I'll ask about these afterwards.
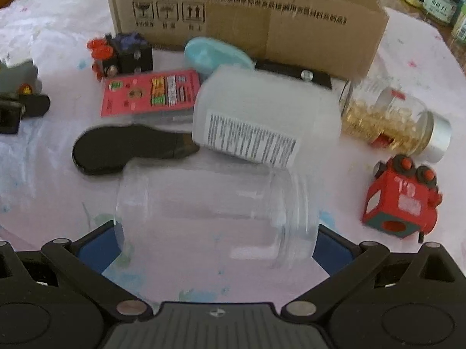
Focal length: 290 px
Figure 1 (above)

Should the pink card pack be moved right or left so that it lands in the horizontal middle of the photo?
right
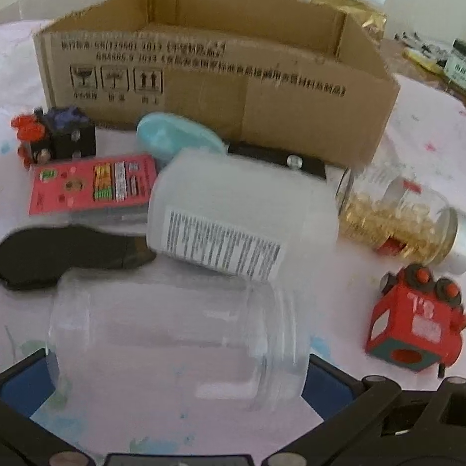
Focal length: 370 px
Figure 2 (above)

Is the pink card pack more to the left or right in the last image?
left
